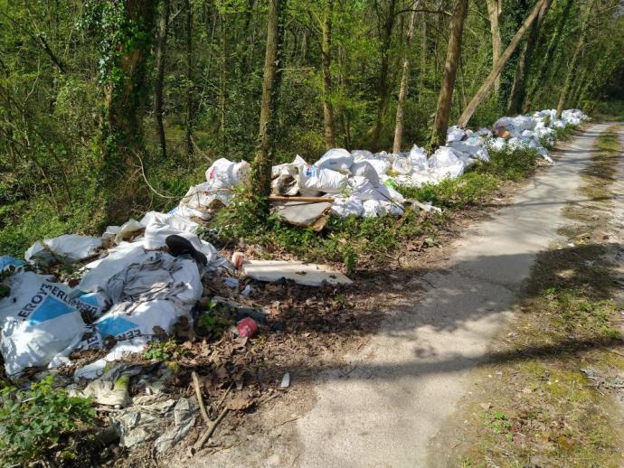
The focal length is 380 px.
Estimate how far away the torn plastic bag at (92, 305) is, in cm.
340.4
